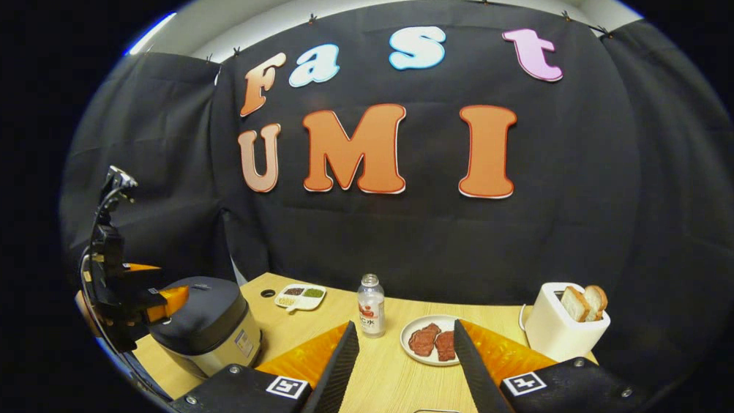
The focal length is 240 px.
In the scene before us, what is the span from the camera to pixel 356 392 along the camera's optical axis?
0.32 metres

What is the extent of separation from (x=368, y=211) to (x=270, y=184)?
41.8cm

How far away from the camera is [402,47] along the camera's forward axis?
60.5cm

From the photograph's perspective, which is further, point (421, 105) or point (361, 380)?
point (421, 105)

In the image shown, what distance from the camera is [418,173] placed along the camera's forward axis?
2.150ft

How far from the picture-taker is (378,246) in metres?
0.74

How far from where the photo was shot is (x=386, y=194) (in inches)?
27.68

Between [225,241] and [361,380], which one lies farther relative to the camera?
[225,241]

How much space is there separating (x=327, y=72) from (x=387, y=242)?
0.70 metres

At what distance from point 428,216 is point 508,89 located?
502mm

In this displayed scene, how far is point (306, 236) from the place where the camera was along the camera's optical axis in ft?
2.79

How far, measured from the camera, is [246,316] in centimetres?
40.0

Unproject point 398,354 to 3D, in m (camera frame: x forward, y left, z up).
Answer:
(0.437, -0.059, -0.384)

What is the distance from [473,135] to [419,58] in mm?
339

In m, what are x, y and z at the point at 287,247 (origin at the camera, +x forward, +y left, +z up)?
(0.897, 0.321, -0.178)

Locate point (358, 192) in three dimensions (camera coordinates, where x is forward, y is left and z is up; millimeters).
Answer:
(737, 28, 51)

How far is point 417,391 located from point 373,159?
68.7 cm

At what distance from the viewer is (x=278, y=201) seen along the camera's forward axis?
34.32 inches

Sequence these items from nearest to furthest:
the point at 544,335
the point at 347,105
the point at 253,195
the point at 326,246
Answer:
the point at 544,335, the point at 347,105, the point at 326,246, the point at 253,195

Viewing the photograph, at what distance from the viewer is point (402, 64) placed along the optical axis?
617 mm

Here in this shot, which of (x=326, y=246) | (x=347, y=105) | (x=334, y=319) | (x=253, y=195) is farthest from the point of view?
(x=253, y=195)

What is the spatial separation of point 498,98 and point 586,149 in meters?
0.32

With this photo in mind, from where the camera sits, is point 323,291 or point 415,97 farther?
point 323,291
